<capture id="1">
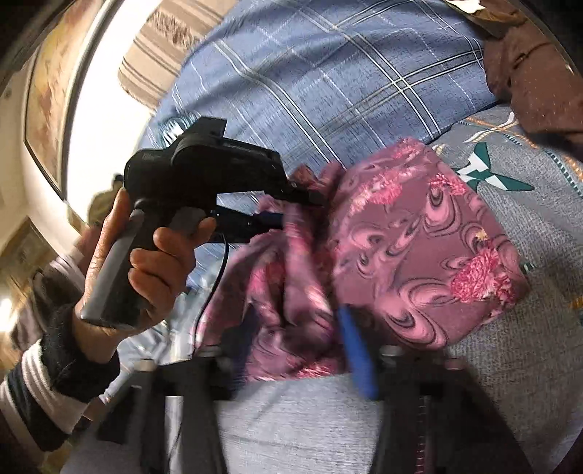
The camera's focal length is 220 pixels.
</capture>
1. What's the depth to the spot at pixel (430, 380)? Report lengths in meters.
Approximately 0.057 m.
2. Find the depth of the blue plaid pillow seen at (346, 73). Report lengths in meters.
Somewhere near 0.239 m.
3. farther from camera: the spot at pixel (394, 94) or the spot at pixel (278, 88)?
It's the spot at pixel (278, 88).
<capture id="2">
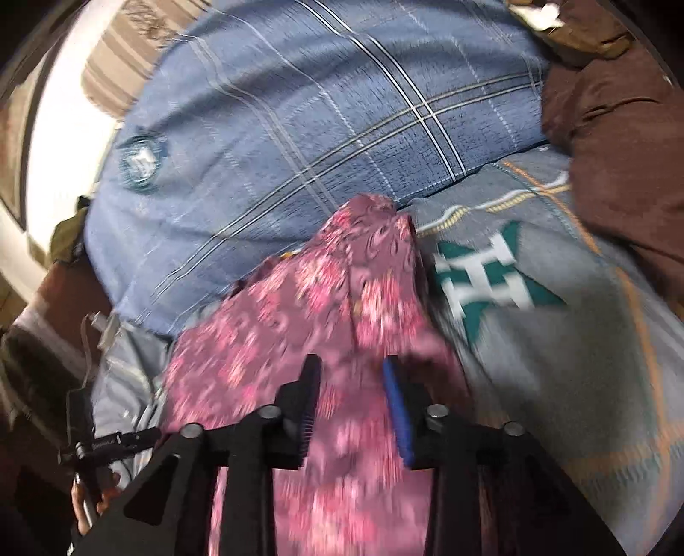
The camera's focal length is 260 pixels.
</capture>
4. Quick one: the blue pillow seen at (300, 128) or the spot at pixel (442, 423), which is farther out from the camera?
The blue pillow seen at (300, 128) is farther.
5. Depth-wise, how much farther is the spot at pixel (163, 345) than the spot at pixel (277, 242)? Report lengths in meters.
0.218 m, approximately.
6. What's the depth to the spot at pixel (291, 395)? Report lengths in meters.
Close to 0.090 m.
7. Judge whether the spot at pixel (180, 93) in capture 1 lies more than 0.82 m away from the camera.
no
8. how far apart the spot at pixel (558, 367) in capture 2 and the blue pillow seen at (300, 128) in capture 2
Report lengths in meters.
Around 0.315 m.
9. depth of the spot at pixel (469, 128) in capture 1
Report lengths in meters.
Approximately 0.175 m.
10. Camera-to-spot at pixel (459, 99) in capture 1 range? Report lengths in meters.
About 0.186 m from the camera.
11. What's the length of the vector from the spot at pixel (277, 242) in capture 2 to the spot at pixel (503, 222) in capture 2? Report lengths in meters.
They're about 0.281 m apart.
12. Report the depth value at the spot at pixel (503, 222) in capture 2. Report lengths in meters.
I'd say 0.158 m.
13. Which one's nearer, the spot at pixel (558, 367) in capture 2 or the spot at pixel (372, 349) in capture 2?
The spot at pixel (558, 367) in capture 2.
